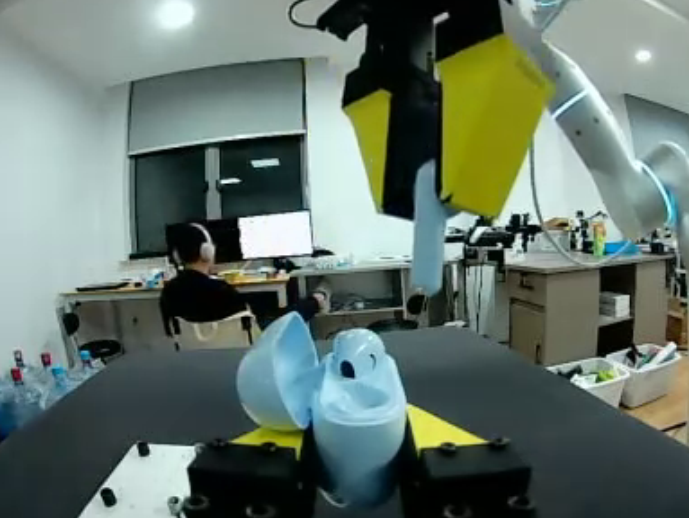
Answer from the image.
What's the distance to the pale earbud at 427,231 from the camera position? Tell me briefly.
Answer:
Looks like 0.3 ft.
distance camera pixel 153,306
Tell me briefly.
Answer:
Roughly 8.9 ft from the viewpoint.
Tell me the distance from the viewpoint to pixel 664,295. Tell me briefly.
Answer:
I'd estimate 5.4 ft.
From this vantage point, how far off is pixel 105,81? Tell me briefly.
Answer:
I'd say 8.4 ft.
What's the range from the camera to pixel 295,261? Tell me briefly.
Answer:
Somewhere near 8.6 ft.
What's the depth to pixel 180,87? Tell me briefly.
Answer:
Roughly 9.5 ft from the viewpoint.
What is the depth value of pixel 558,200? Tell me briefly.
Answer:
Maybe 9.6 ft.
